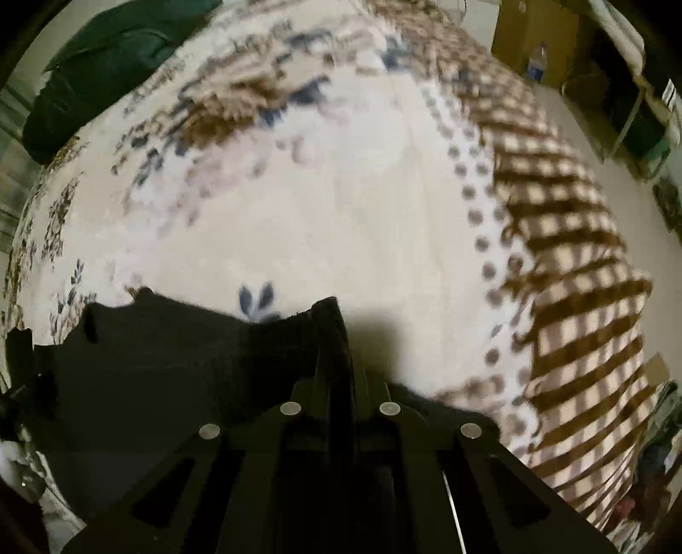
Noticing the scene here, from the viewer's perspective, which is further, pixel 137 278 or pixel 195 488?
pixel 137 278

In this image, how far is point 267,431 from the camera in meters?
0.07

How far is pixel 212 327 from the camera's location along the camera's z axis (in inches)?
7.09

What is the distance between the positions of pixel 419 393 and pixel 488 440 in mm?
92

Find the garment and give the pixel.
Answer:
[171,354]

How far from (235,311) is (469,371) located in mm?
168

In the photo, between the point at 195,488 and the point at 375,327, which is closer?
the point at 195,488

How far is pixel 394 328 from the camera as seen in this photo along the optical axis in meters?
0.17

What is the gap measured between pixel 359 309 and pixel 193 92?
1.492 ft

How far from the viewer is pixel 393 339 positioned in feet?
0.54

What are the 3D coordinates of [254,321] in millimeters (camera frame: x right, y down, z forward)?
(-61, 22, 183)

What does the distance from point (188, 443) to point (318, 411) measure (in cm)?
4.4

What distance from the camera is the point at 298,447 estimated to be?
69 mm

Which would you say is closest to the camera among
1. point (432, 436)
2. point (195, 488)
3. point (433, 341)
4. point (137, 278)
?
point (195, 488)

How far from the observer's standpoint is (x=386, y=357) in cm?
16.1

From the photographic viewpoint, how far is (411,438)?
2.60 inches

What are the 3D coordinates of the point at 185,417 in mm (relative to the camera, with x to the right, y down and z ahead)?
(-114, 94, 156)

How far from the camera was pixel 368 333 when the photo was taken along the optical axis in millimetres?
167
